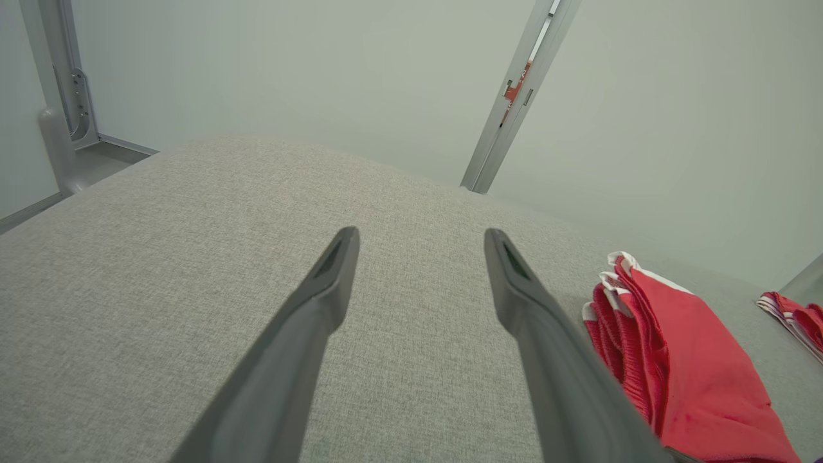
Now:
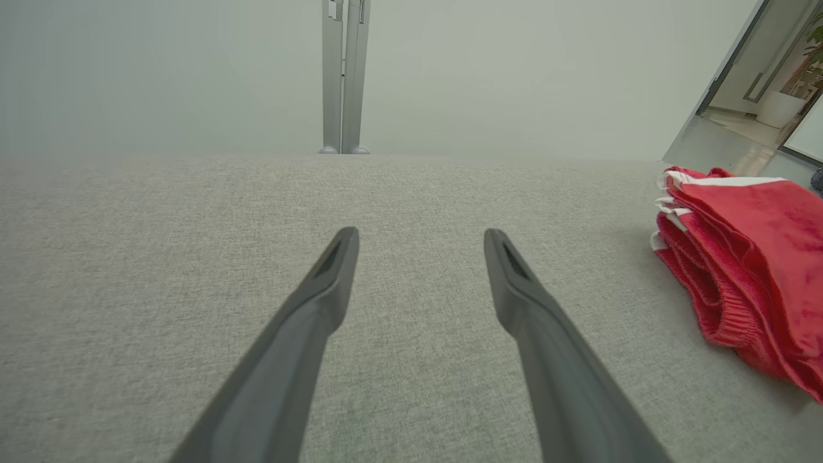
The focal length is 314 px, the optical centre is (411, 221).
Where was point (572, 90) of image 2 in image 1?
[694, 201]
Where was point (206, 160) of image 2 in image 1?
[415, 177]
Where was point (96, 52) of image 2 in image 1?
[339, 80]
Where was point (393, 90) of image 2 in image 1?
[531, 158]
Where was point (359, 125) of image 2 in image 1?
[493, 177]
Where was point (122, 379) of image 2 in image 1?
[406, 277]
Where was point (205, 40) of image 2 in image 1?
[411, 90]
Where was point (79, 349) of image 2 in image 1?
[384, 256]
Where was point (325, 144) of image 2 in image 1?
[461, 183]
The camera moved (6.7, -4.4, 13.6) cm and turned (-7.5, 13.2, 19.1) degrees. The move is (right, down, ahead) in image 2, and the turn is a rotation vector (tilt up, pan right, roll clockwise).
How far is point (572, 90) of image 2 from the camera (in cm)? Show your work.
In image 1: (694, 201)
Lens distortion: too large to triangulate
Depth by eye ≈ 71.1 cm
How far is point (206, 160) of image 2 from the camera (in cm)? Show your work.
In image 1: (415, 177)
Lens distortion: small
Without the rotation = (415, 177) rotated by (7.5, -13.2, -19.1) degrees = (319, 146)
Shift in x = 319 - 206 = 113 px
Pixels from centre = 319 - 411 = -92 px
Depth = (focal length · move right - pixels from centre · move ahead) / shift = (314 · 6.7 - (-92) · 13.6) / 113 = (2103.8 - (-1251.2)) / 113 = 3355 / 113 = 29.7 cm
